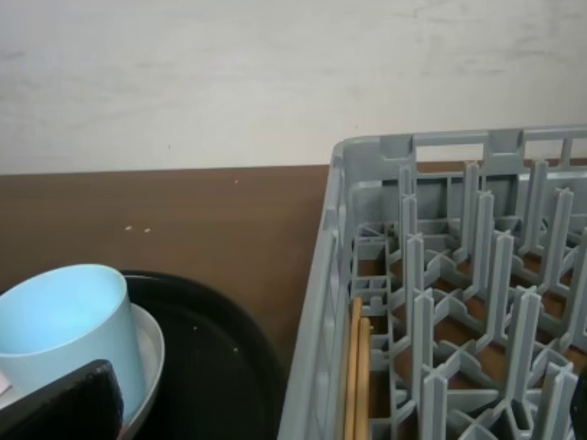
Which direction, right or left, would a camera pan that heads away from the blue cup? right
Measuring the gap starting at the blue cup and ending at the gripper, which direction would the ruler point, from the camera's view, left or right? right
